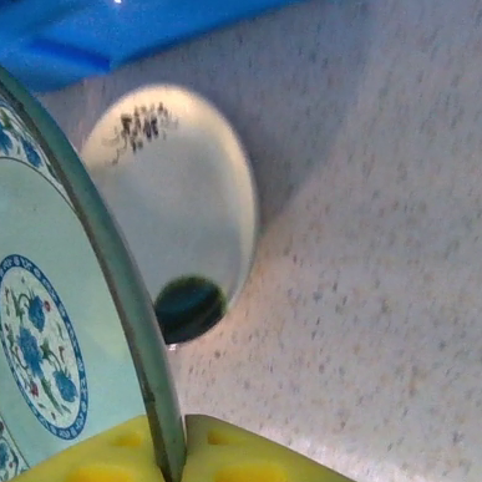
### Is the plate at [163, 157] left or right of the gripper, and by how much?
0.6 centimetres to the left.

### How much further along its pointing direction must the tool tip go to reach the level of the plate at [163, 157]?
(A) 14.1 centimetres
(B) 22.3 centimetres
B

